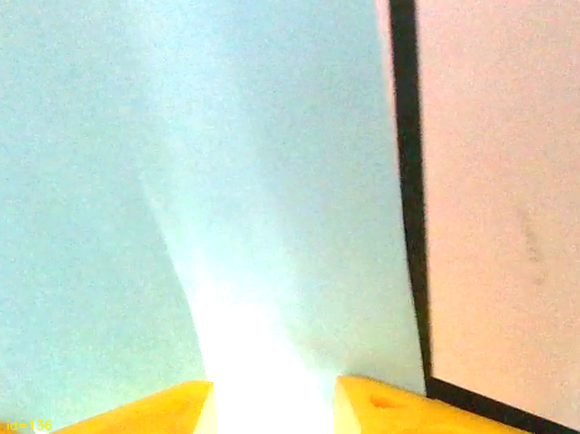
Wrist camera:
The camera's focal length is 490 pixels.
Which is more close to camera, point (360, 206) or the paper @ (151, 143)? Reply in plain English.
Point (360, 206) sits closer.

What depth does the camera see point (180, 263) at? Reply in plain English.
Somewhere near 12.0 cm.

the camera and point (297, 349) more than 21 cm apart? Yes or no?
no

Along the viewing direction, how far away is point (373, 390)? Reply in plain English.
8.3 cm from the camera.

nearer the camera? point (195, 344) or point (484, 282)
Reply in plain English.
Point (484, 282), I think.

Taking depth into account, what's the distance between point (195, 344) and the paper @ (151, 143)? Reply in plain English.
Straight line: 5.2 cm.

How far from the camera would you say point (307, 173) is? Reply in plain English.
Around 8.3 cm.

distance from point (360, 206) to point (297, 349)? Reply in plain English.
It's about 3.6 cm.

